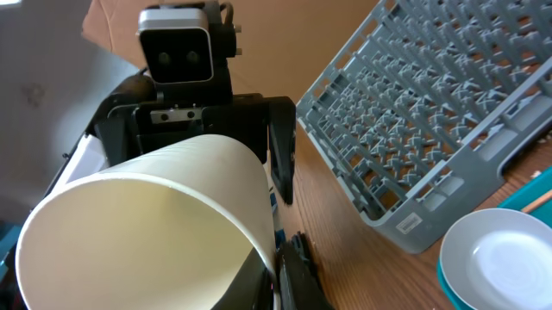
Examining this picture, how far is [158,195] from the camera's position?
130mm

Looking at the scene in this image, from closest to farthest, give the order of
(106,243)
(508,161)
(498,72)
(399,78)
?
(106,243) → (508,161) → (498,72) → (399,78)

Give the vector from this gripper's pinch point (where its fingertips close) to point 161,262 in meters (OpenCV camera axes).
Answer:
(-0.048, 0.012, 0.025)

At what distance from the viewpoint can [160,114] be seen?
0.681 ft

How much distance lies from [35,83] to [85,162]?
11.976ft

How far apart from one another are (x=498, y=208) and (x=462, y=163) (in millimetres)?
65

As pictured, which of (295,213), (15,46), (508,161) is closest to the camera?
(508,161)

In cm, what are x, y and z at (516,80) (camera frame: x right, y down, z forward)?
(36.4, -11.0, 41.5)

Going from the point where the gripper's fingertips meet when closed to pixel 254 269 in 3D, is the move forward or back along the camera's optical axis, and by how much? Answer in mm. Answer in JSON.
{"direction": "back", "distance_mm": 23}

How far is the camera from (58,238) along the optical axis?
87 mm

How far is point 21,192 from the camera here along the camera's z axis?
3414 millimetres

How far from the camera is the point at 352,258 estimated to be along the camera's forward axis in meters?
0.517

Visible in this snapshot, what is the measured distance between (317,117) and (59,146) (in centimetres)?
362.5

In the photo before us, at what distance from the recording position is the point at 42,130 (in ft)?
10.390

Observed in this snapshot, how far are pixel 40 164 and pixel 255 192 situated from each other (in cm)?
425.2

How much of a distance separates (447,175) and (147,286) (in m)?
0.376

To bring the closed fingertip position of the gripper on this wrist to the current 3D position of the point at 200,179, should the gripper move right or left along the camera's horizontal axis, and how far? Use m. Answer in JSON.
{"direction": "left", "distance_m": 0.020}

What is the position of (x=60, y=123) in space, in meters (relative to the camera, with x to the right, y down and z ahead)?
(-2.435, -0.347, 3.172)

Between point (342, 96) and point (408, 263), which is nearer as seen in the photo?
point (408, 263)

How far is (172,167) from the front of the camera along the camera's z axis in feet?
0.261

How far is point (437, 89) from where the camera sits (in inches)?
20.31

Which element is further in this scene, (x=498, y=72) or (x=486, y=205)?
(x=498, y=72)

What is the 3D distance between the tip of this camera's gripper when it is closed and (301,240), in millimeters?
571

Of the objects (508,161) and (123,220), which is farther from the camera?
(508,161)

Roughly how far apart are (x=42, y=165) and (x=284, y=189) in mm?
4208

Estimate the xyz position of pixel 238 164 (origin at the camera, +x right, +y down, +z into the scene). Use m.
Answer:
(-0.013, 0.004, 0.108)

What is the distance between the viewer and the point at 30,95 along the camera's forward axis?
3001 mm
